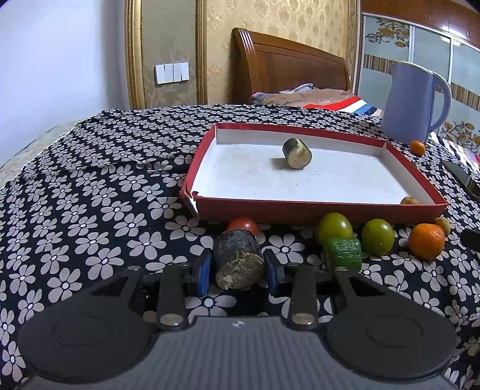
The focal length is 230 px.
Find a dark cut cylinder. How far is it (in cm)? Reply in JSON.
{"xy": [239, 264], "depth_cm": 12.8}
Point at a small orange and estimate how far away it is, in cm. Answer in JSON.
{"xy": [427, 237], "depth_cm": 15.8}
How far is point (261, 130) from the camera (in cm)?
34.8
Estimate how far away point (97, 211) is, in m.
0.23
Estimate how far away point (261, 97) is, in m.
1.17
